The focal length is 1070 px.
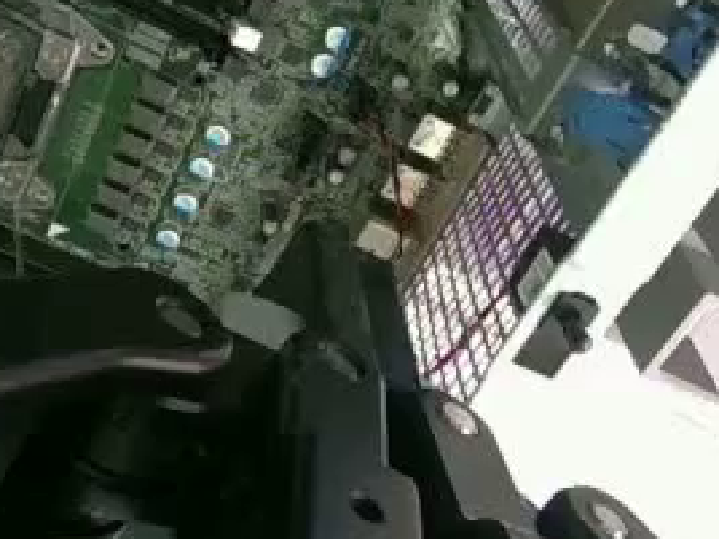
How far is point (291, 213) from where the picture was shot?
1.198 feet

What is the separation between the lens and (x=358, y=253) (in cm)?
16.1

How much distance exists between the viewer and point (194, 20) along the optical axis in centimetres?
33.2

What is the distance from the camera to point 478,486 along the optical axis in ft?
0.368

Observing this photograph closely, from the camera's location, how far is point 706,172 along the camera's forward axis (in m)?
0.200

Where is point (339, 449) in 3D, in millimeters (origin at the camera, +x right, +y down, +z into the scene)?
(-2, 17, 100)

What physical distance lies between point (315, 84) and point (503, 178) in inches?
3.09

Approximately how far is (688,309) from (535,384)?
0.524 feet

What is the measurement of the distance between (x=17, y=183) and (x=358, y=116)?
0.383 feet

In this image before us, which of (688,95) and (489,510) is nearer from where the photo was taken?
(489,510)

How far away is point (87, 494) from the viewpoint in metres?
0.104

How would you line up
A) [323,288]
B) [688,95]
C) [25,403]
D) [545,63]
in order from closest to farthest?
[25,403]
[323,288]
[688,95]
[545,63]

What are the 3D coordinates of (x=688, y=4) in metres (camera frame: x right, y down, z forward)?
(0.066, -0.053, 0.225)

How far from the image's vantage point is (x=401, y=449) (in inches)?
4.72

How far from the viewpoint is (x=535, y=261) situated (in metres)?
0.228

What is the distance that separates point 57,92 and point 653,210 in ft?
0.682

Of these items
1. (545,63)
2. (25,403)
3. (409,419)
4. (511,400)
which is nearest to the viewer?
(25,403)

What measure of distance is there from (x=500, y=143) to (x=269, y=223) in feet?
0.283

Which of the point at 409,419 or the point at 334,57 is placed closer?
the point at 409,419

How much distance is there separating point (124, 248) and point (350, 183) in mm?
82

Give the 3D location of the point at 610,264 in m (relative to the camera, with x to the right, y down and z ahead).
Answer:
(0.048, -0.001, 0.209)

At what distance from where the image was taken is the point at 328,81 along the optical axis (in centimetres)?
34.4

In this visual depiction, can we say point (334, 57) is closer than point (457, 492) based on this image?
No
